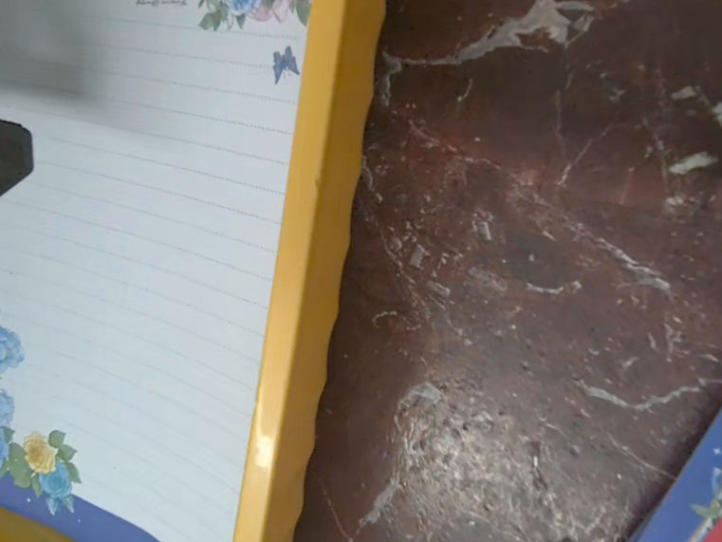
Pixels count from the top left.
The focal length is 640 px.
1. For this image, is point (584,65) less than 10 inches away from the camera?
yep
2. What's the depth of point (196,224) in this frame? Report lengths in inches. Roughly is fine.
approx. 9 inches
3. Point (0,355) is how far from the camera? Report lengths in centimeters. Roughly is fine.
approx. 28 centimeters
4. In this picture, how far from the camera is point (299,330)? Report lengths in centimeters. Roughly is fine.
approx. 15 centimeters
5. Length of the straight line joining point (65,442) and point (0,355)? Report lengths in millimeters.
approx. 47 millimeters
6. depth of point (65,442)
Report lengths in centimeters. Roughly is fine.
approx. 28 centimeters
